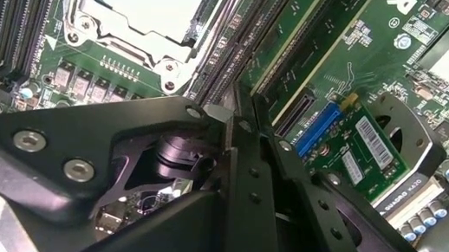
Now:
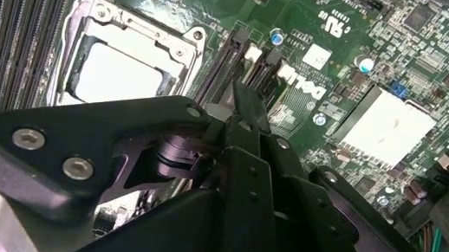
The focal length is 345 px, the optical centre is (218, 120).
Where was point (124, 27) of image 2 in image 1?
out of view
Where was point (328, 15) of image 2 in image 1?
out of view
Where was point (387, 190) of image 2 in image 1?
out of view
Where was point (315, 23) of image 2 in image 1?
out of view
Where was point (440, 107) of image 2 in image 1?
out of view
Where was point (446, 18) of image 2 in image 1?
out of view
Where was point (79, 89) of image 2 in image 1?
out of view
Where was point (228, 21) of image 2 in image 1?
out of view
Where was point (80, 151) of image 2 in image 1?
on the gripper
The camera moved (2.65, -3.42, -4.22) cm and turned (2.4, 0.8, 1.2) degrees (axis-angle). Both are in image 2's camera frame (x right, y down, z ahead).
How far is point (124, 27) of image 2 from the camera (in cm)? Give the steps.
Same point in image 1: out of view, so can't triangulate
Depth ≈ 18.7 cm
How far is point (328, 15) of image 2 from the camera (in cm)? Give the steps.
Same point in image 1: out of view, so can't triangulate
Depth ≈ 18.8 cm
